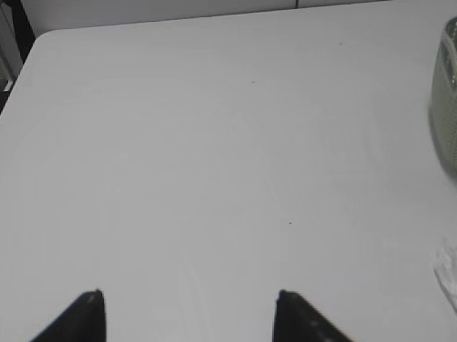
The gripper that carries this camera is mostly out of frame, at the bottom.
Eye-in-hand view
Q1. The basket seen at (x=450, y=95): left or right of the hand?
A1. right

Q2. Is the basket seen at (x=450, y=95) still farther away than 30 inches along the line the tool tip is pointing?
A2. No.

